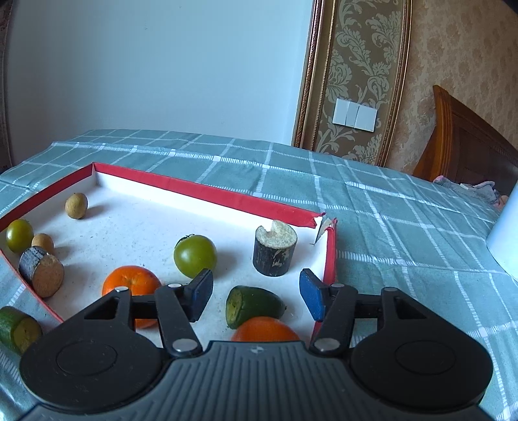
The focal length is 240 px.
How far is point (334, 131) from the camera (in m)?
0.770
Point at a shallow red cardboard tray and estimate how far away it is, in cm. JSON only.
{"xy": [207, 190], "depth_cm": 25.6}
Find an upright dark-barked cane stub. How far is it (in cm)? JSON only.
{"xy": [274, 251], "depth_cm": 18.5}
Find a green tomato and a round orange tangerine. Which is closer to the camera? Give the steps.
Green tomato: pixel (194, 255), depth ≈ 17.5 cm
Round orange tangerine: pixel (266, 329), depth ≈ 11.5 cm
Comparison: 11.5 < 17.5
Answer: round orange tangerine
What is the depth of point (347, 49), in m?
0.618
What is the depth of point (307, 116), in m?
0.723
